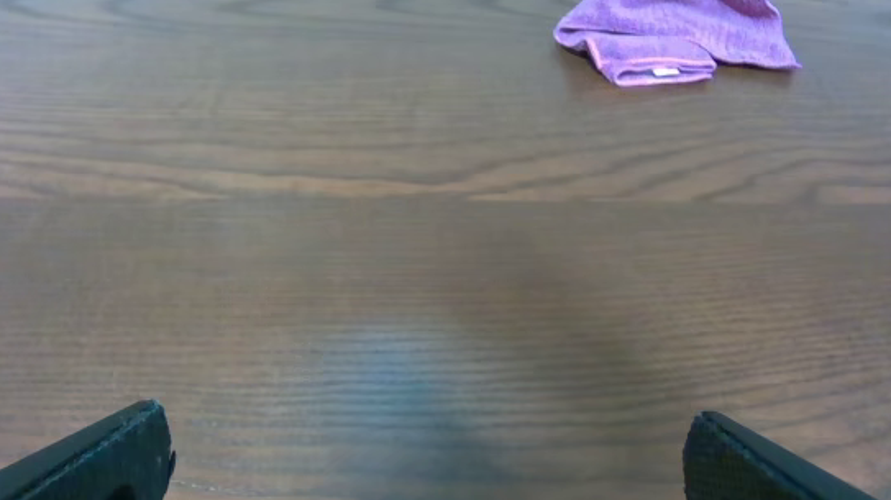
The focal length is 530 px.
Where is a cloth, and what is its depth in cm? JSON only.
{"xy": [670, 15], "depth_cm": 43.0}
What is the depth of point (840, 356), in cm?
25.9
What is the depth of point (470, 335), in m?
0.258
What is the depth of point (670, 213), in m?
0.320
